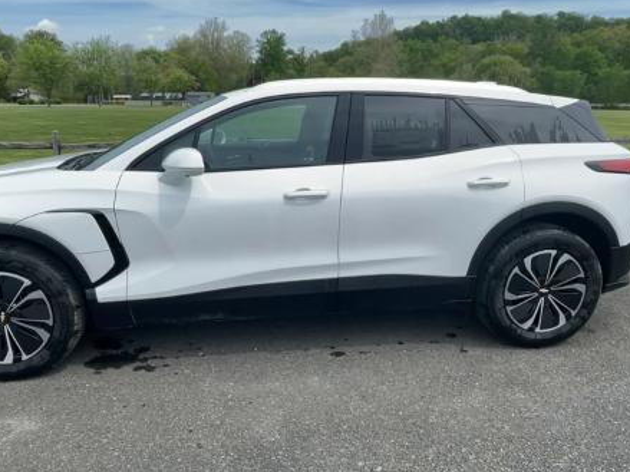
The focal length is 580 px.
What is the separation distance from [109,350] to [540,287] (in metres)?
2.68

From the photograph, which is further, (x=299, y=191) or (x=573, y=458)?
(x=299, y=191)

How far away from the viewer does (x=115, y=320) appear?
320 cm

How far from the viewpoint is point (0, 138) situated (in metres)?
28.3

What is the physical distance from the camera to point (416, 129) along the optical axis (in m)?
3.51

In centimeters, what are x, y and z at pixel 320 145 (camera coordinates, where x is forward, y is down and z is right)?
(337, -52, 3)

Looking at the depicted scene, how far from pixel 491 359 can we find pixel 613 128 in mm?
41357

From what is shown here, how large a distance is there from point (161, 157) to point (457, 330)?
2.27 m

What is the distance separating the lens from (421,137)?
351 cm

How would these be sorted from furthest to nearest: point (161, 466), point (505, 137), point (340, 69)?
point (340, 69)
point (505, 137)
point (161, 466)

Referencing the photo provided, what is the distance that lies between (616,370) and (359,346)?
146 cm

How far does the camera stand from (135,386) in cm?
312

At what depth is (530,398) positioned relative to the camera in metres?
3.12

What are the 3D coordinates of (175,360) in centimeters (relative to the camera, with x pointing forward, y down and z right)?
(344, 75, -83)

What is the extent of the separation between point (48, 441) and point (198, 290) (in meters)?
1.06

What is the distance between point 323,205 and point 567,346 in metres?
1.84

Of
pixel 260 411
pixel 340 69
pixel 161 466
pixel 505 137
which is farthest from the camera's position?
pixel 340 69

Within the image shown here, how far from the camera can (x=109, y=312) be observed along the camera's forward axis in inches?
125

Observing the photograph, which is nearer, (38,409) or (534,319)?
(38,409)

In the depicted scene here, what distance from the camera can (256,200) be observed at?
10.4ft

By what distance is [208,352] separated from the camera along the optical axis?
3.57 meters

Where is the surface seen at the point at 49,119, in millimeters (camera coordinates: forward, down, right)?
(44335, -9168, -20919)

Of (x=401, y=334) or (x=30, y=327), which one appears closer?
(x=30, y=327)
